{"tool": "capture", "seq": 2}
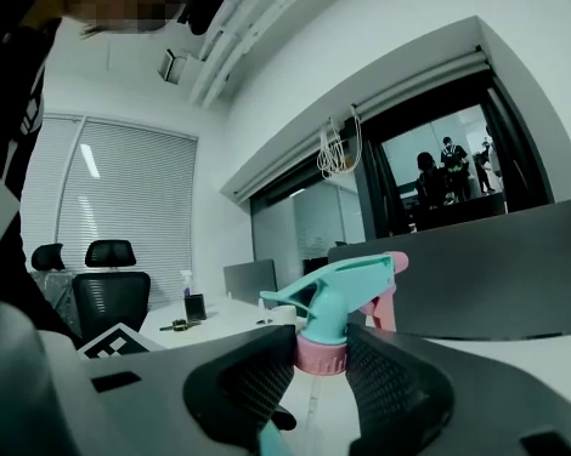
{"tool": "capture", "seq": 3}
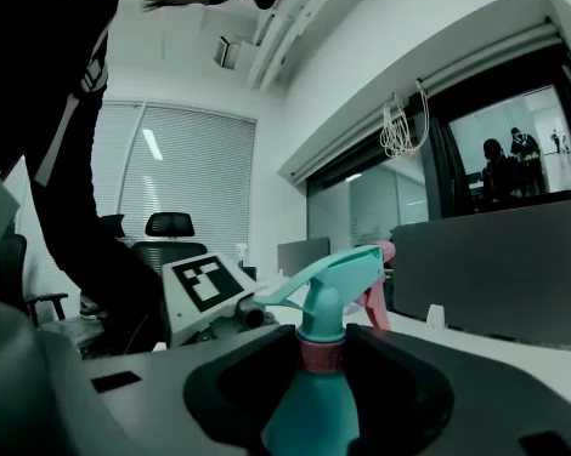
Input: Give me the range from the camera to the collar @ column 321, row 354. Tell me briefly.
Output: Maybe 0.3 ft.
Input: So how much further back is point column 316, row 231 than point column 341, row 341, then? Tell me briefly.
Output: About 5.8 ft further away.
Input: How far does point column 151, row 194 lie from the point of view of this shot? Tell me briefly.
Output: Approximately 4.8 ft.
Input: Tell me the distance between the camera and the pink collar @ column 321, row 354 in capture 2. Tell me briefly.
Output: 0.3 ft.
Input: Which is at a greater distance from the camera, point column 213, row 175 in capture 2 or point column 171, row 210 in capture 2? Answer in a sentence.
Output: Point column 213, row 175 in capture 2 is deeper.
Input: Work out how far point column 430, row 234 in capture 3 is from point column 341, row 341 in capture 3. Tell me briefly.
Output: Somewhere around 1.3 ft.
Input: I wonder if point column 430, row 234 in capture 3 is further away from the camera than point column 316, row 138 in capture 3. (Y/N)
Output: N.
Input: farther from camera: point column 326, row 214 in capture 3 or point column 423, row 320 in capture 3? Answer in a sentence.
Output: Point column 326, row 214 in capture 3 is farther.
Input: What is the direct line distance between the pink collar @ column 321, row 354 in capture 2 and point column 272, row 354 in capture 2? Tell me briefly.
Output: About 0.1 ft apart.
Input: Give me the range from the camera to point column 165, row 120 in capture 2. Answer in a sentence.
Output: It's roughly 5.2 ft from the lens.
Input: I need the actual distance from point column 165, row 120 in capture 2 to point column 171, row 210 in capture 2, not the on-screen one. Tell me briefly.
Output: Close to 3.0 ft.
